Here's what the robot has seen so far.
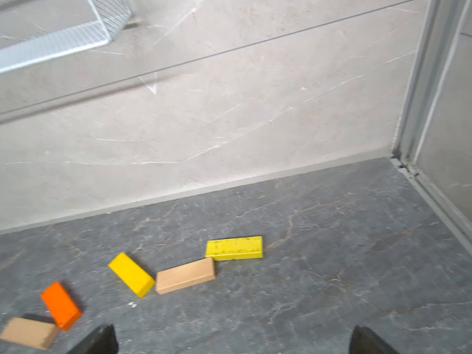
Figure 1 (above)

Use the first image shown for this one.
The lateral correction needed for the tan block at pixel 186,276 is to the left.
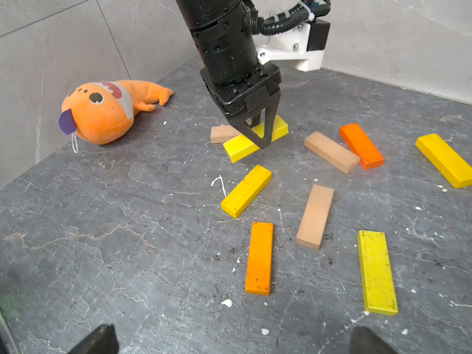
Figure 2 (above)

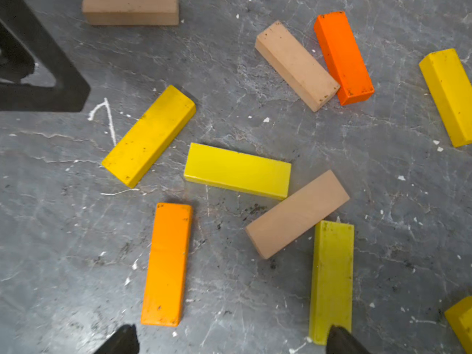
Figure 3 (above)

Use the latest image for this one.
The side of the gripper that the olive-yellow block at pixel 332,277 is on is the right.
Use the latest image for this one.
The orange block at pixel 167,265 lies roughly 11.0 centimetres from the fingertips.
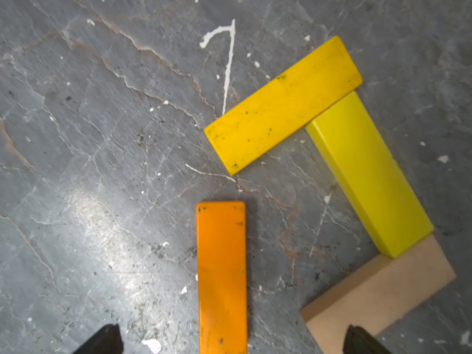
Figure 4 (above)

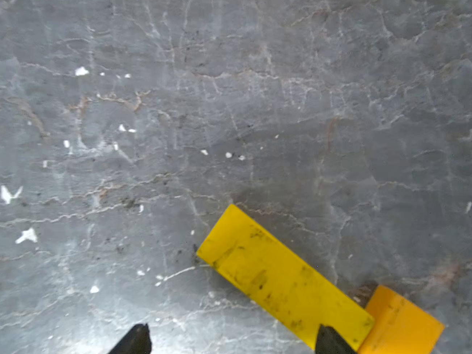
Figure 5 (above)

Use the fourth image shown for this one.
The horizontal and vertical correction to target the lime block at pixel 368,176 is 7.3 centimetres to the right and 3.7 centimetres up.
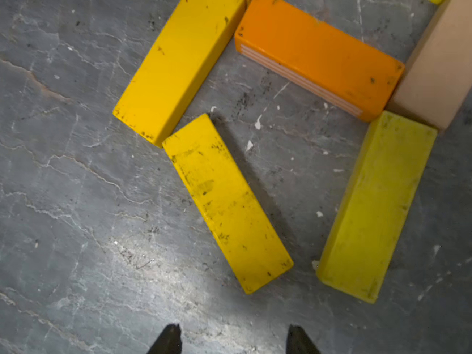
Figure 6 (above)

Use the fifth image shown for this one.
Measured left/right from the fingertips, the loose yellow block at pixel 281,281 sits 2.2 centimetres to the right.
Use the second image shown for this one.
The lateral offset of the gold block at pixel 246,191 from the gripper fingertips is 1.1 centimetres to the right.
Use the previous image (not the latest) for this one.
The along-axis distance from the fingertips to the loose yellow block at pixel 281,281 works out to 2.9 centimetres.
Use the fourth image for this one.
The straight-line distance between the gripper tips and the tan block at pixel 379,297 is 9.4 centimetres.
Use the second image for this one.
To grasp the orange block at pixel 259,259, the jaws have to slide right.
